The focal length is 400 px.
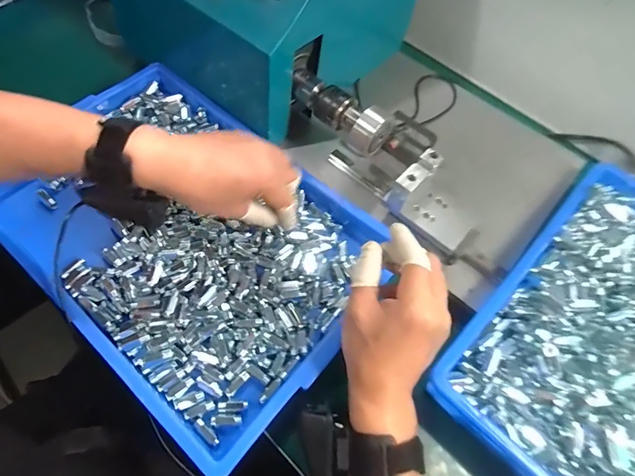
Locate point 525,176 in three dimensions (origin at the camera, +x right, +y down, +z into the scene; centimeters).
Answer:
(26.8, -8.1, 53.8)

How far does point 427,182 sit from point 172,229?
295 mm

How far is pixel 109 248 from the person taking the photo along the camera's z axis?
42.8 cm

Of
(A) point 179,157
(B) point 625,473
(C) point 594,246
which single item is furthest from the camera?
(C) point 594,246

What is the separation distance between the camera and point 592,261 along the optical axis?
42.5 centimetres

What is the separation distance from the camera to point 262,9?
0.384 metres

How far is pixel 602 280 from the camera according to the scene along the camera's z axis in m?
0.419

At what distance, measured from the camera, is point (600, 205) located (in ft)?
1.529

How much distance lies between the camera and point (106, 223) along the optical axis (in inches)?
17.41

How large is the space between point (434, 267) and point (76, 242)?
1.237 feet

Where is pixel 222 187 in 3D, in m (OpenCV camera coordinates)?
(-0.080, -0.042, 0.329)

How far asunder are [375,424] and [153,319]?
0.231 metres

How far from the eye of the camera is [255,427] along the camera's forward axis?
13.33 inches

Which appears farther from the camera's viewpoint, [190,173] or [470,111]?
[470,111]

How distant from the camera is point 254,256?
44.8cm

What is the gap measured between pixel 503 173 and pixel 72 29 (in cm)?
78.2

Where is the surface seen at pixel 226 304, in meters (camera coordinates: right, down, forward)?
(-0.097, 0.070, 0.415)

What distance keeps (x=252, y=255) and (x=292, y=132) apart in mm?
177

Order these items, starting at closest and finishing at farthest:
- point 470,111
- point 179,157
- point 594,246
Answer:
1. point 179,157
2. point 594,246
3. point 470,111

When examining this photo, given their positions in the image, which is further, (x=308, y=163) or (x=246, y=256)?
(x=308, y=163)

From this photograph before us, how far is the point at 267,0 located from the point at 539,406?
45.7 centimetres

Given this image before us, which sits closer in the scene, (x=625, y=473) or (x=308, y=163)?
(x=625, y=473)

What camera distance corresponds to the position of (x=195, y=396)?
0.371 meters
